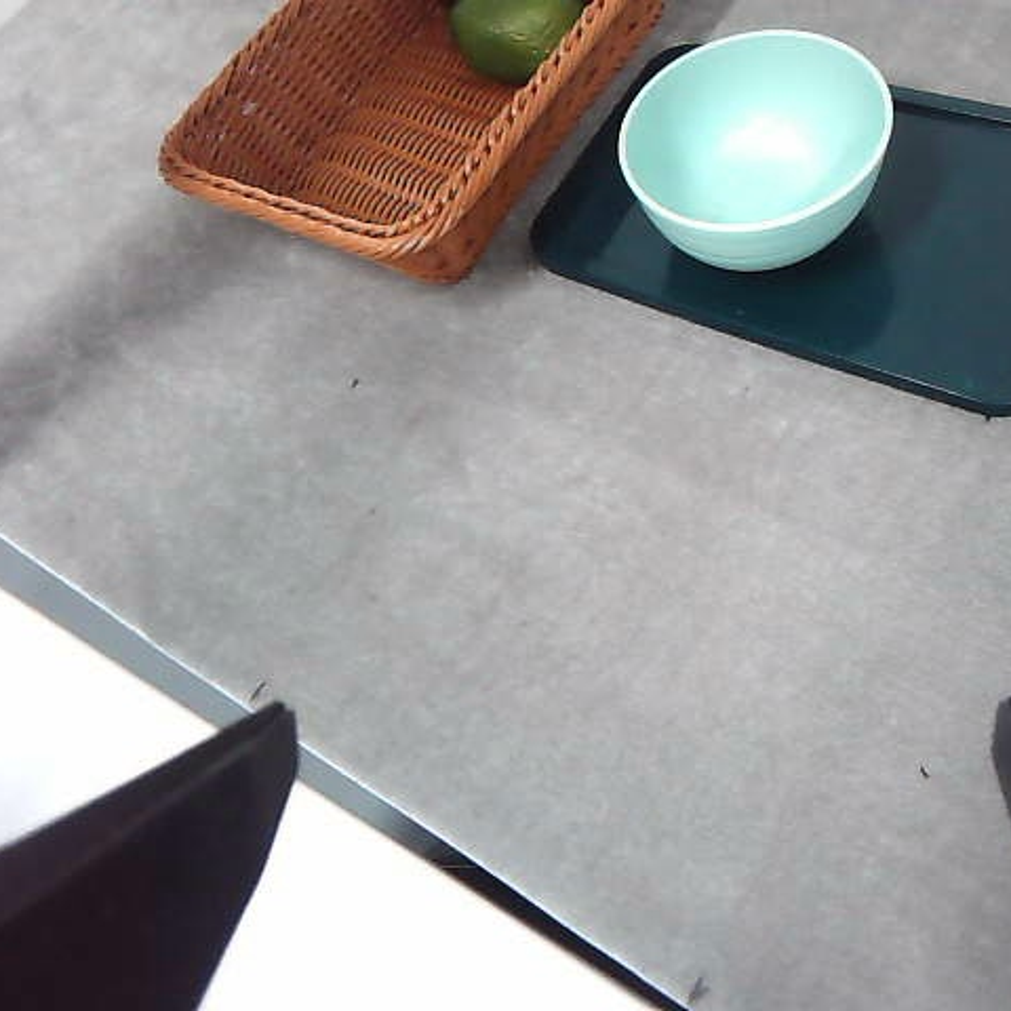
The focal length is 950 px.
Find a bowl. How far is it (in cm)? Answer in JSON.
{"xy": [755, 148], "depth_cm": 46.5}
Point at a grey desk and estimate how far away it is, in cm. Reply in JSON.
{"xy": [649, 590], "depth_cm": 39.1}
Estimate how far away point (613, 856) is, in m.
0.35
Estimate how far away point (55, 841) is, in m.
0.09
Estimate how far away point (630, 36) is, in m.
0.53
